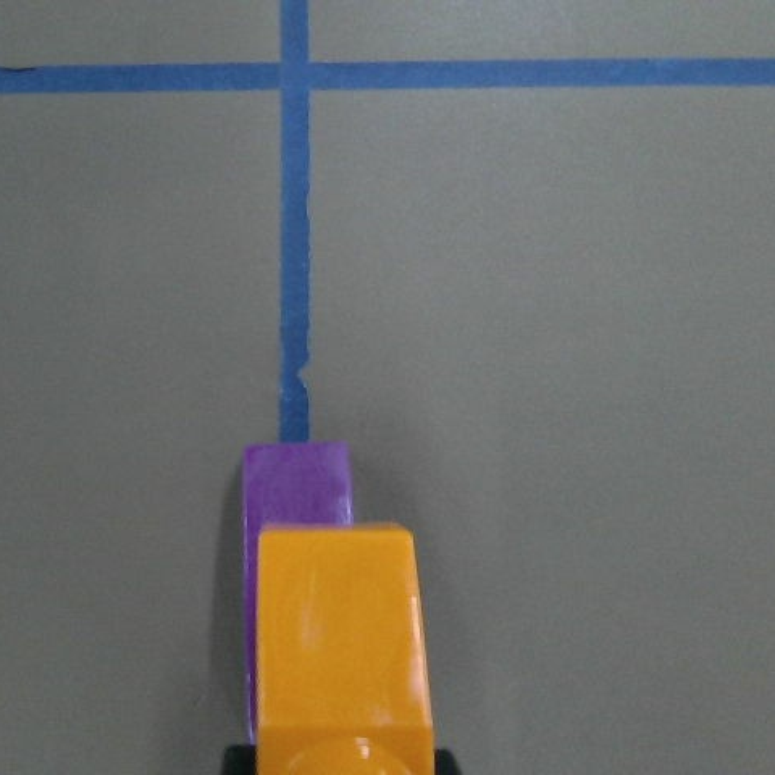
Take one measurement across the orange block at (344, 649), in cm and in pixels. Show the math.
Real size ≈ 3.5 cm
Opposite edges: (257, 649), (423, 649)
Size in the image = 423 - 257 = 166 px
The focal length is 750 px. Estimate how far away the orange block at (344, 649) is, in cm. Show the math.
Depth = focal length · real size / size in the image = 750 · 3.5 / 166 = 15.8 cm
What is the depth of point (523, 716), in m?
0.229
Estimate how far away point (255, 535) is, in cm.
21.2
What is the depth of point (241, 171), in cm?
25.2
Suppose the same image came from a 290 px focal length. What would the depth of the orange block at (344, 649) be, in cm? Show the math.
Depth = focal length · real size / size in the image = 290 · 3.5 / 166 = 6.1 cm
